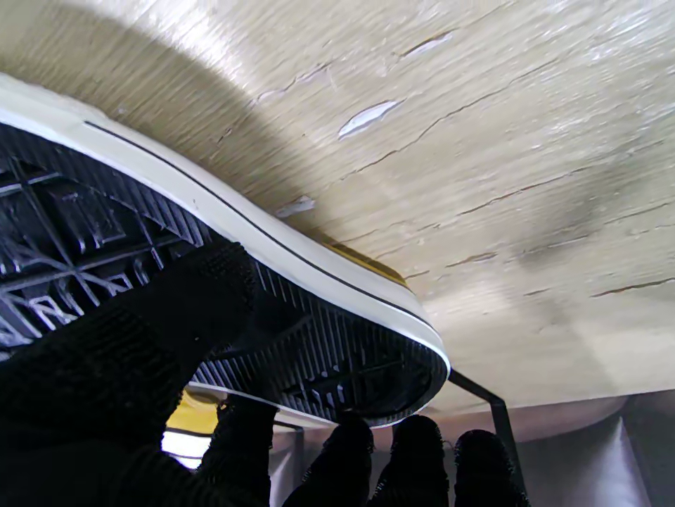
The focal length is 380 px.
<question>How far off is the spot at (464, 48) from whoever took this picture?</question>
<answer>About 0.092 metres.</answer>
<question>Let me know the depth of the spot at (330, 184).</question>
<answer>About 0.131 metres.</answer>
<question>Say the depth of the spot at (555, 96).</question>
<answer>About 0.103 metres.</answer>
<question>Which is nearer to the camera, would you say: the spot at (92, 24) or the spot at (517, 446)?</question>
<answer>The spot at (92, 24).</answer>
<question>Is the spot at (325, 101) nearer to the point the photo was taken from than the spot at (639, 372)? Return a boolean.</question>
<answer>True</answer>
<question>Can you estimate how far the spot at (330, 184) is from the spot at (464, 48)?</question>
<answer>About 0.055 metres.</answer>
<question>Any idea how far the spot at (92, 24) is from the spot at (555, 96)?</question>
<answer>About 0.113 metres.</answer>
